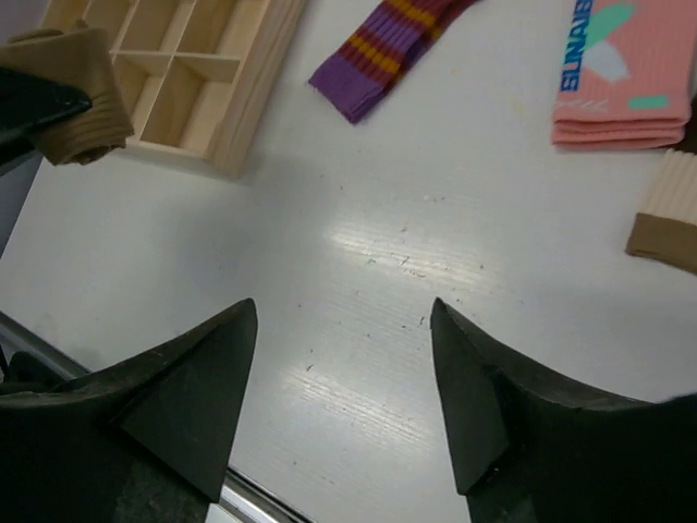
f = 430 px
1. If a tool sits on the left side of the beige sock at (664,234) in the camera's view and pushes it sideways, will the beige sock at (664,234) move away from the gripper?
Yes.
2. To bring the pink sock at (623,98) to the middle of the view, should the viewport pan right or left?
Right.
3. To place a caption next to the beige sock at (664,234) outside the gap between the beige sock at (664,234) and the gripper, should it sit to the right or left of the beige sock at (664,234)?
Right.
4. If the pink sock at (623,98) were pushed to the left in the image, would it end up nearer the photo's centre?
Yes.
